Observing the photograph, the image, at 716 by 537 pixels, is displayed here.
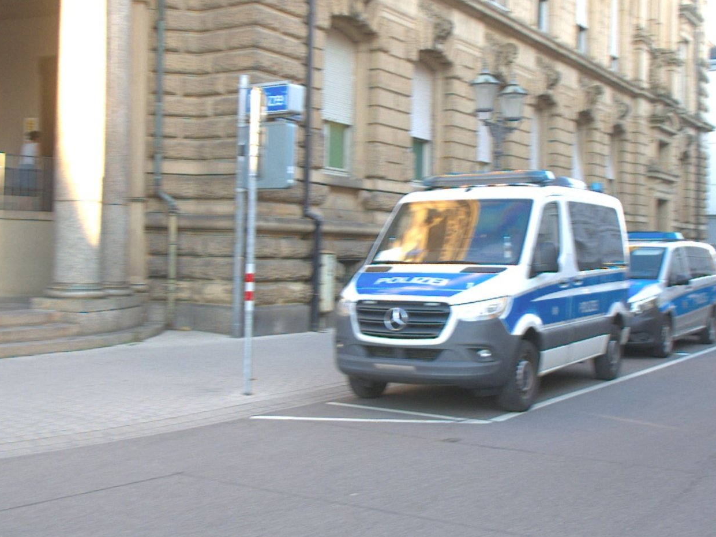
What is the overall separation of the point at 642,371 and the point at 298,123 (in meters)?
7.50

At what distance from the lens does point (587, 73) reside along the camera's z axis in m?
30.7

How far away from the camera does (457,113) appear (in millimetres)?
22710

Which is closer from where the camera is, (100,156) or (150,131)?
(100,156)

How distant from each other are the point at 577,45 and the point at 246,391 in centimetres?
2448

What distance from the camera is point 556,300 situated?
9983mm

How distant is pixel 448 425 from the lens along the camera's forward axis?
851 cm

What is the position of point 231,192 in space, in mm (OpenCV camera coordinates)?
(-2207, -1257, 16176)

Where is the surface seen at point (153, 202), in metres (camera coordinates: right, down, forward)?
(-3.65, -1.13, 16.52)

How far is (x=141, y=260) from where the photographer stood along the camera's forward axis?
16.2 m

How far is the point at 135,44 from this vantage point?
1609 cm

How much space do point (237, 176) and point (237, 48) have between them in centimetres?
214

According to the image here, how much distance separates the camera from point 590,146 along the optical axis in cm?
3161

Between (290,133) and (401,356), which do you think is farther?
(290,133)

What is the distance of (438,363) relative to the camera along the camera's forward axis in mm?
8894

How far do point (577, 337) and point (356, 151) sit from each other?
9.98 metres

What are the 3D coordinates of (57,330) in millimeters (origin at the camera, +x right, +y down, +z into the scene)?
(-4209, 828, 12963)

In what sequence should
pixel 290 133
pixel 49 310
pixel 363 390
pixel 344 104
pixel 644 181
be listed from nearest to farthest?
pixel 363 390, pixel 49 310, pixel 290 133, pixel 344 104, pixel 644 181

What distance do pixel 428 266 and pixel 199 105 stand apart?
27.0 ft

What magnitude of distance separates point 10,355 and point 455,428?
6385 millimetres

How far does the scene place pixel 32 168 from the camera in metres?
18.3

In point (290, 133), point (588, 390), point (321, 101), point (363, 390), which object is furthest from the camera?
point (321, 101)

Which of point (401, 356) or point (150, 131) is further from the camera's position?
point (150, 131)
